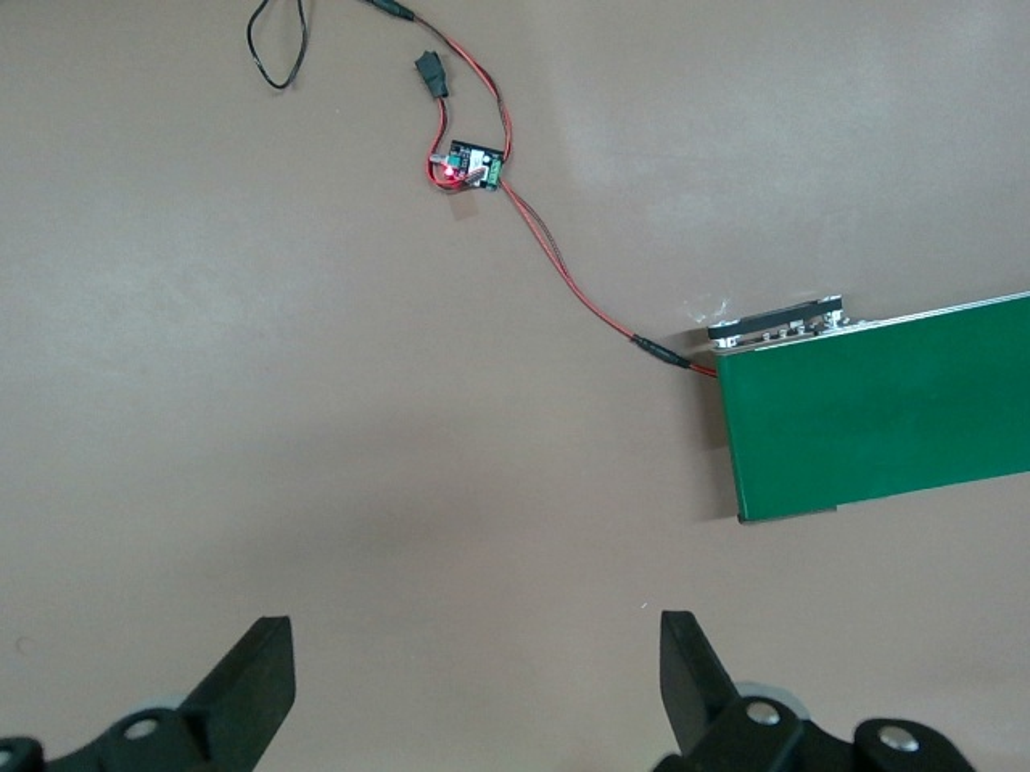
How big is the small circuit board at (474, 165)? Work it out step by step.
True size ≈ 4.9 cm
Endpoints: (446, 159), (499, 171)
Apparent size = √((499 − 446)² + (171 − 159)²) = 54 px
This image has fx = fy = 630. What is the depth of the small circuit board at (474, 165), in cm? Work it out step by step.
Depth = focal length × true size / apparent size = 630 × 4.9 / 54 = 57.2 cm
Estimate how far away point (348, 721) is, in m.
0.683
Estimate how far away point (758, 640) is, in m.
0.638
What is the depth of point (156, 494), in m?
0.648
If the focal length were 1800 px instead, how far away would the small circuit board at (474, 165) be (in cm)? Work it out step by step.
Depth = focal length × true size / apparent size = 1800 × 4.9 / 54 = 163.3 cm
